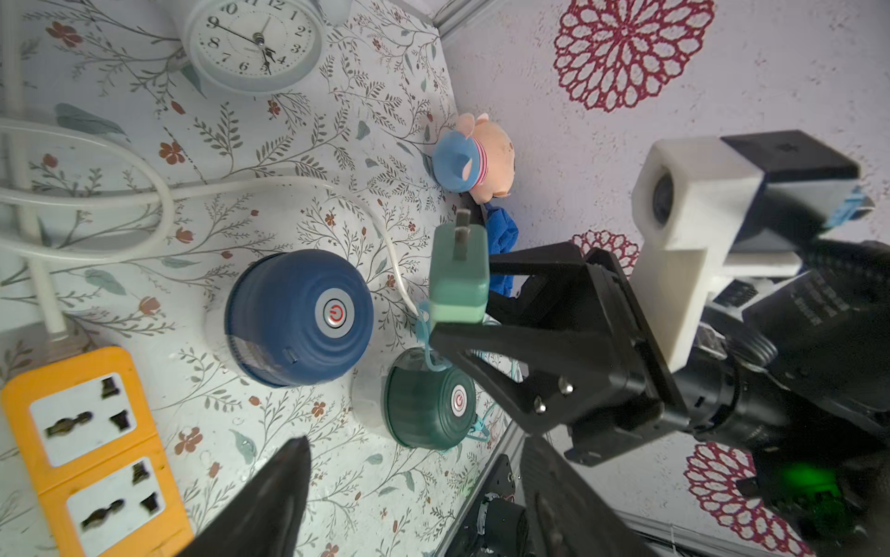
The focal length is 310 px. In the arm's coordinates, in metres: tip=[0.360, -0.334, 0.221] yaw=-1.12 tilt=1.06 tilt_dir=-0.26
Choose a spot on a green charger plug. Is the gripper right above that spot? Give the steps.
Green charger plug: pixel (459, 268)
Spot straight below the gripper: (202, 400)
Gap right in the picture ≈ 0.035 m
Gap up in the picture ≈ 0.064 m
Picture right, in the arm's axes = (cos(yaw), sin(yaw)) = (cos(-1.12), sin(-1.12)) = (0.436, -0.900)
Picture up, in the arm's axes = (-sin(yaw), cos(yaw)) = (0.900, 0.436)
Move = gap right × picture right + gap up × picture up = 0.035 × (0.436, -0.900) + 0.064 × (0.900, 0.436) = (0.073, -0.004) m
Target = tip + move = (0.360, -0.334) + (0.073, -0.004) = (0.433, -0.338) m
Length of the move = √(0.073² + (-0.004)²) = 0.073 m
Lined up (within 0.02 m)? 0.073 ≥ 0.02, so no
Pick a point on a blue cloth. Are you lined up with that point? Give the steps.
Blue cloth: pixel (502, 229)
Spot straight below the gripper: (202, 400)
Gap right in the picture ≈ 0.355 m
Gap up in the picture ≈ 0.217 m
Picture right, in the arm's axes = (cos(yaw), sin(yaw)) = (cos(-1.12), sin(-1.12)) = (0.436, -0.900)
Picture up, in the arm's axes = (-sin(yaw), cos(yaw)) = (0.900, 0.436)
Move = gap right × picture right + gap up × picture up = 0.355 × (0.436, -0.900) + 0.217 × (0.900, 0.436) = (0.350, -0.225) m
Target = tip + move = (0.360, -0.334) + (0.350, -0.225) = (0.710, -0.559) m
Length of the move = √(0.350² + (-0.225)²) = 0.416 m
Lined up (within 0.02 m)? 0.416 ≥ 0.02, so no
